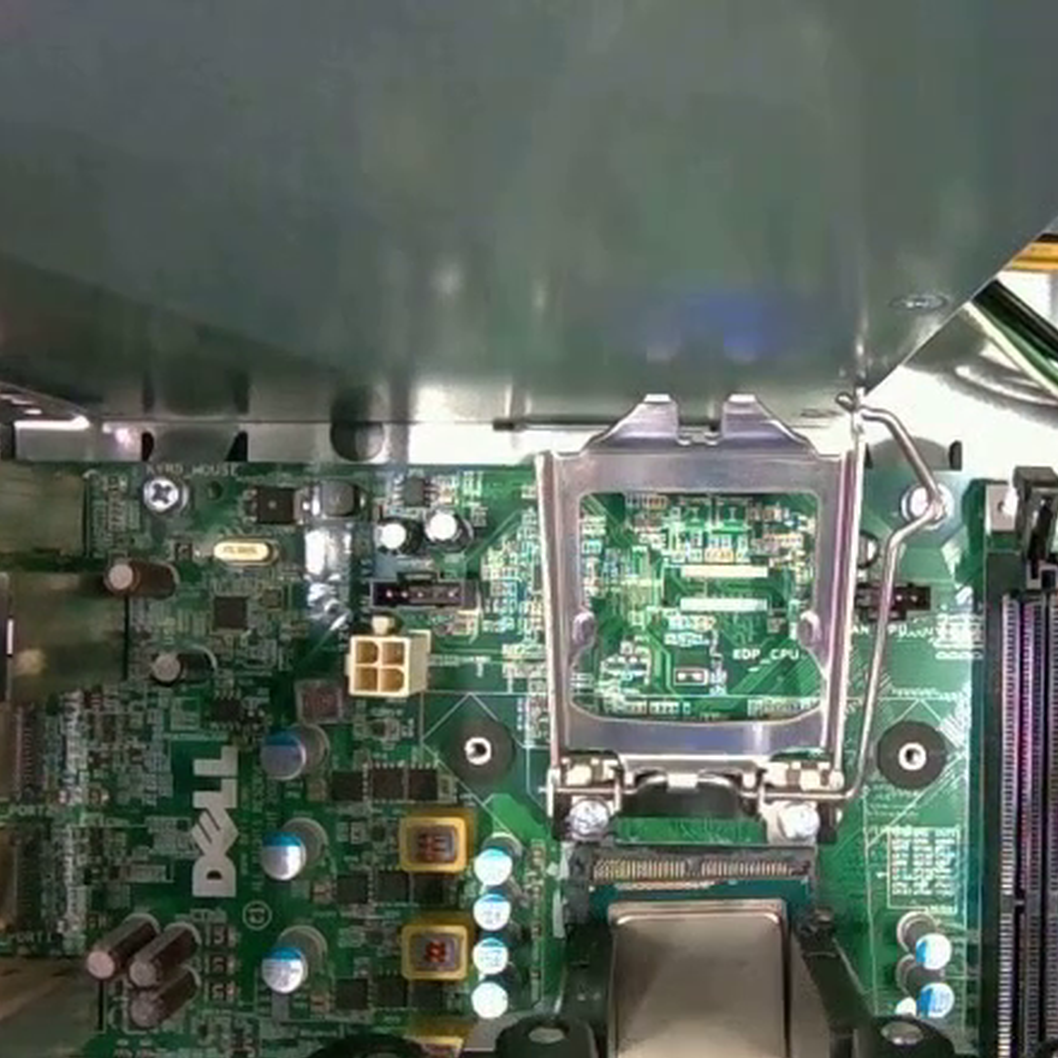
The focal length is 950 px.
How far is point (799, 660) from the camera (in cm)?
16.5
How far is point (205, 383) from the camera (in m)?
0.141
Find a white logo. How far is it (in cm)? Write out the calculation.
Pixel: (210, 830)
Edge pixels: (214, 758), (214, 895)
Size in the image = 895 − 758 = 137 px
Actual size ≈ 2.4 cm
Depth = focal length × actual size ÷ size in the image = 950 × 2.4 ÷ 137 = 16.6 cm
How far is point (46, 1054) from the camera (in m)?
0.151
